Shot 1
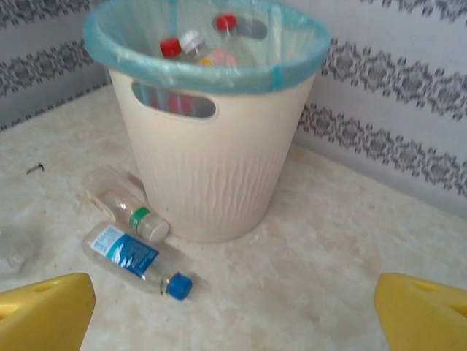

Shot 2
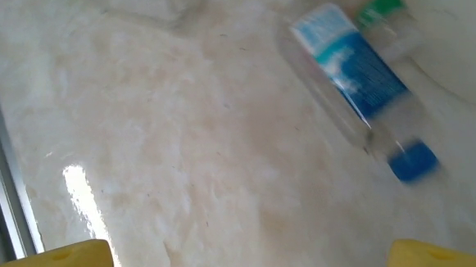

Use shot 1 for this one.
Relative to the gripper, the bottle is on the left.
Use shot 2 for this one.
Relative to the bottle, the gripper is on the left.
